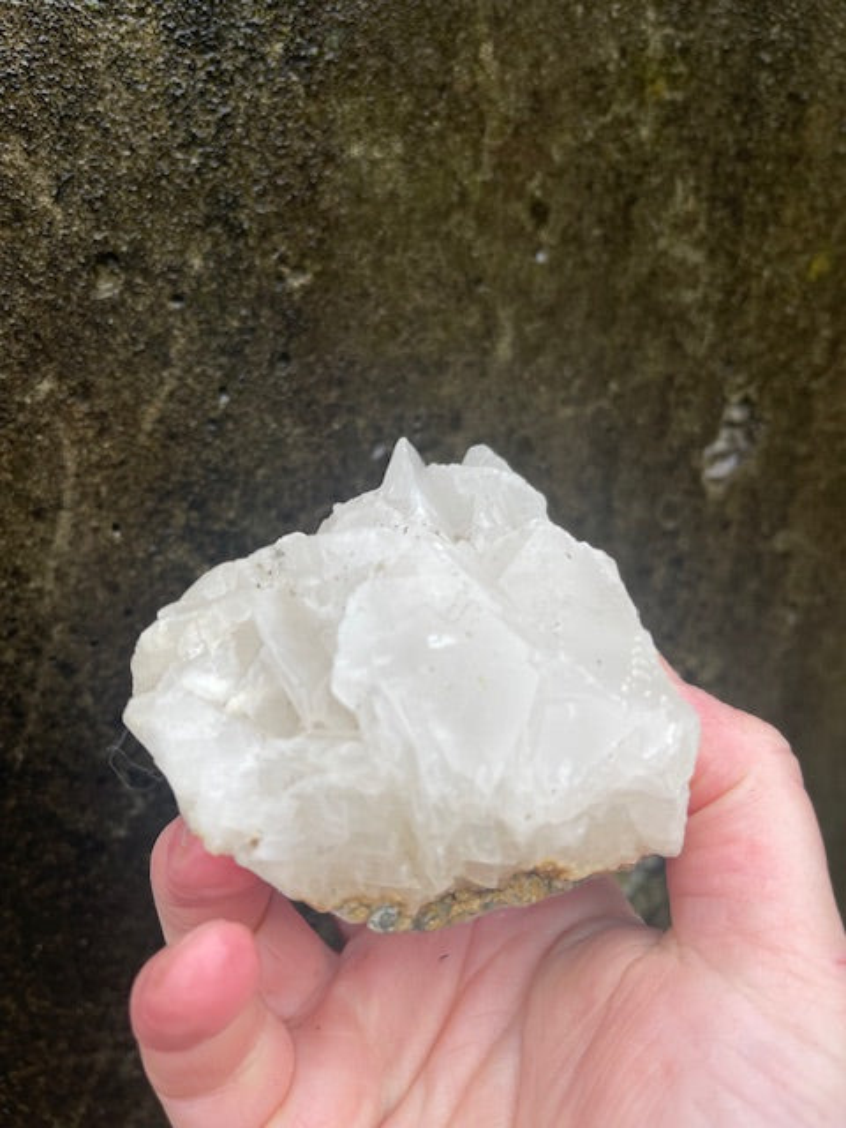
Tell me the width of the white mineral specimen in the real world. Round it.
9 centimetres
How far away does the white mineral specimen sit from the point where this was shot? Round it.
26 centimetres
